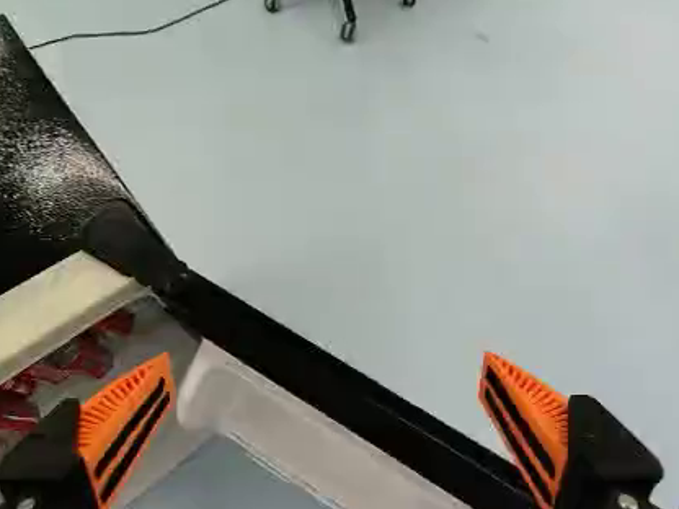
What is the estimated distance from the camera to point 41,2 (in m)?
1.714

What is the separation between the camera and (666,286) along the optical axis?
125.8 centimetres

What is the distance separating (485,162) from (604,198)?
42.2 centimetres

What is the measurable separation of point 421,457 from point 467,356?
920mm

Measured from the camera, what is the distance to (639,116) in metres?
1.599

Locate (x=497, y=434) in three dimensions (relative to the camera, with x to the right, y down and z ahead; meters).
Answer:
(0.413, 0.475, 1.013)

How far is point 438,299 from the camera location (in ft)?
3.892

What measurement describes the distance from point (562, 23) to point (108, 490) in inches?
90.75

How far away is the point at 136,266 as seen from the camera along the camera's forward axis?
0.949 ft

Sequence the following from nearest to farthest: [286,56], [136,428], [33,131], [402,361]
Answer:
[136,428] < [33,131] < [402,361] < [286,56]

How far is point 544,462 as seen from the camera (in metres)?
0.127

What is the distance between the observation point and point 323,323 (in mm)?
1120

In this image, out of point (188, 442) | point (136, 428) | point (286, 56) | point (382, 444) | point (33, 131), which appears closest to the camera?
point (136, 428)

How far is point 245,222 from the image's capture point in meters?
1.266

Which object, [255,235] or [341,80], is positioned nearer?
[255,235]

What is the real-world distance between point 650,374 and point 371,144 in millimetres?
1120

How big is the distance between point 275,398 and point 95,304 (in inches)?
6.08

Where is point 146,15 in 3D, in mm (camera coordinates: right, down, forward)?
(-842, -1038, 1716)

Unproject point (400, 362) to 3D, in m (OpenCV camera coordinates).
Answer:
(0.171, 0.305, 1.083)

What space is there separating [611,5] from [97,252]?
245.9cm

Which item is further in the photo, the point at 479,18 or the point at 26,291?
the point at 479,18

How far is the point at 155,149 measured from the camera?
4.530ft

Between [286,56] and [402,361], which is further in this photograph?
[286,56]
